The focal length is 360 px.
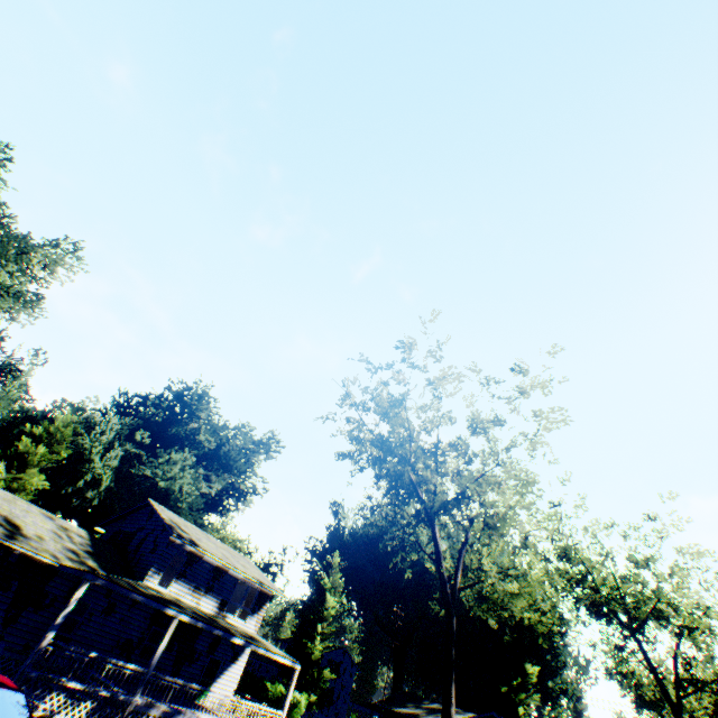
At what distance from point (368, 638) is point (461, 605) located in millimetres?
27241

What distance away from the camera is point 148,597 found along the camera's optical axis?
683 inches

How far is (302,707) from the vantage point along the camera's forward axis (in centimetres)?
3881

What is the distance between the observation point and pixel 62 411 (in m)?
36.9

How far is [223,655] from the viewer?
24547 mm

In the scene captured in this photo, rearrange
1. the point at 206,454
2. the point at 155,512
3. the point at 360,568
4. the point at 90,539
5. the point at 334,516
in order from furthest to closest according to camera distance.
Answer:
the point at 334,516, the point at 360,568, the point at 206,454, the point at 155,512, the point at 90,539

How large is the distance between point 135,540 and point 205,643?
27.9ft

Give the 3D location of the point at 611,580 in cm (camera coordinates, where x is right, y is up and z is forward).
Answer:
(2726, -2388, 3869)

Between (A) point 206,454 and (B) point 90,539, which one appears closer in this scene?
(B) point 90,539

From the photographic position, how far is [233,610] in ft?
95.6

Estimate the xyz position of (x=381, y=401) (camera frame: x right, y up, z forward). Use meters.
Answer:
(1.57, -2.87, 24.45)

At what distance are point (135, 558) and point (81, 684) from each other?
983cm

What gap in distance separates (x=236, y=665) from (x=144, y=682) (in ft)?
35.3

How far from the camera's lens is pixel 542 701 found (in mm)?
60781

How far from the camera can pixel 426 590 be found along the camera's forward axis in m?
60.6

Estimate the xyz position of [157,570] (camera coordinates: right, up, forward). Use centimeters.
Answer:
(-1259, -1323, 2245)

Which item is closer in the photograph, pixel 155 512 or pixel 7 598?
pixel 7 598

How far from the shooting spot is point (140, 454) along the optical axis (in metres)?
40.8

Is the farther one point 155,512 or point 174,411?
point 174,411

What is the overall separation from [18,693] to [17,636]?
41.3 ft

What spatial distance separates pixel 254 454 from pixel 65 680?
119ft

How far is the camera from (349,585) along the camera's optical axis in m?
67.8

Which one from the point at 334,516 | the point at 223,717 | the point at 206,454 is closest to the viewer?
the point at 223,717
